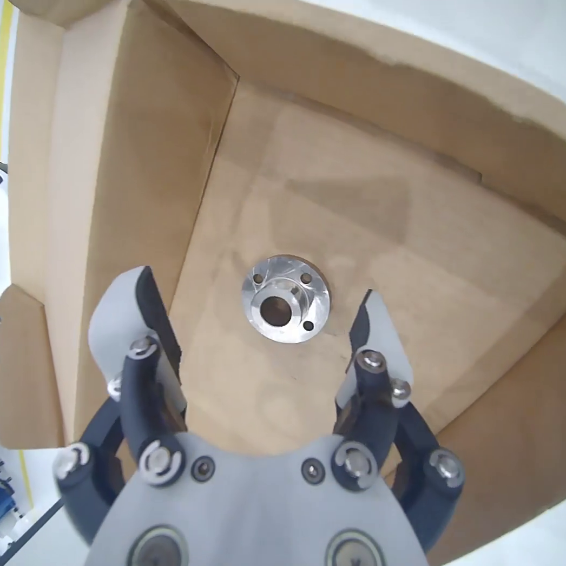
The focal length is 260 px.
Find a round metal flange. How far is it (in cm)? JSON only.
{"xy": [284, 305], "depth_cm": 14.7}
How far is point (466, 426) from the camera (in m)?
0.139
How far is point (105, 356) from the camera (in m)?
0.082
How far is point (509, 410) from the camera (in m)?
0.119
